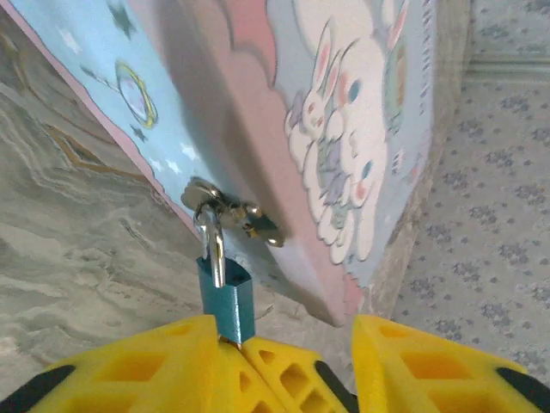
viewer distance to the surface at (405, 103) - 14.6 cm
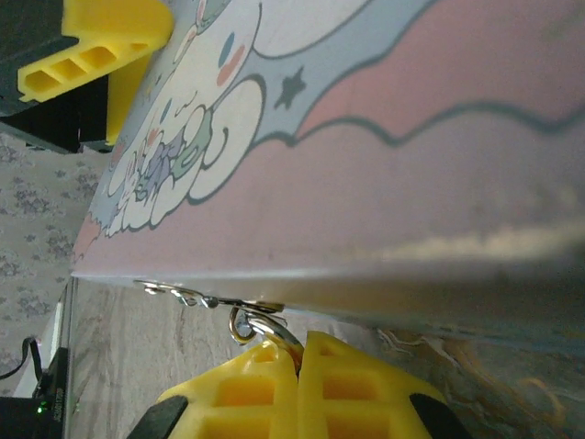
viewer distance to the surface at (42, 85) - 14.3 cm
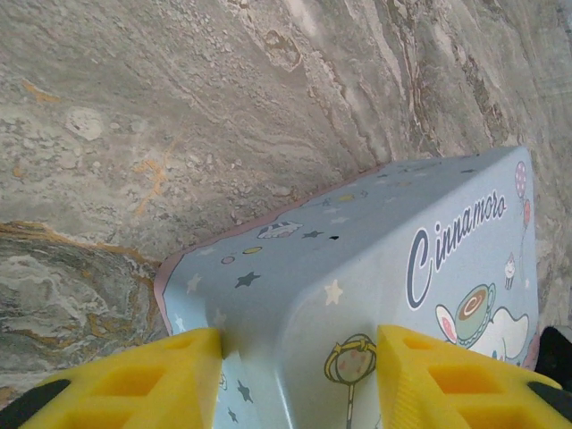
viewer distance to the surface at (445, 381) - 7.1 cm
